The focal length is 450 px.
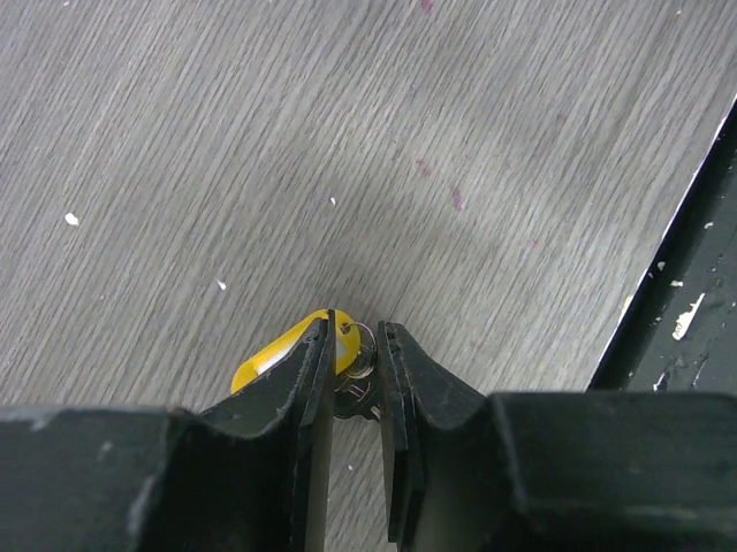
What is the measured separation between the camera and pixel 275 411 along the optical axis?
77 mm

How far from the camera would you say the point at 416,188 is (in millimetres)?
157

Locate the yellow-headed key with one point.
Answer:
(275, 354)

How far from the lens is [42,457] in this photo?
0.032 metres

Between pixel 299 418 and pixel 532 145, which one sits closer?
pixel 299 418

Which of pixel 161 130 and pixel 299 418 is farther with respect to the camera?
pixel 161 130

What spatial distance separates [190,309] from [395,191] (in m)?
0.083

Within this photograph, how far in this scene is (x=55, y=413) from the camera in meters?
0.034

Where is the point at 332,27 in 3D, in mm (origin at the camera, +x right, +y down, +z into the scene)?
(-13, -91, 161)

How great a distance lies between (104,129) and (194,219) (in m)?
0.049

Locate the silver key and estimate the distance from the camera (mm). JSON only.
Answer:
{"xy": [359, 396], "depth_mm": 144}

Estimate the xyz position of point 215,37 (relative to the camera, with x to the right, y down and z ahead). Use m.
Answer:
(-0.056, -0.088, 0.164)

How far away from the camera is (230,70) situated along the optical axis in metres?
0.163

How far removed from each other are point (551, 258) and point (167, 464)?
5.70 inches

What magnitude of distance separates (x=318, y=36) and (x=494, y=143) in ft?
0.242

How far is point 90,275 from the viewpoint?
16.2 cm

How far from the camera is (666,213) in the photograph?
152 mm

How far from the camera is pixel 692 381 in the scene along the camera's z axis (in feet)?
0.486

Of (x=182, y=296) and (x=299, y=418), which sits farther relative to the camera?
(x=182, y=296)
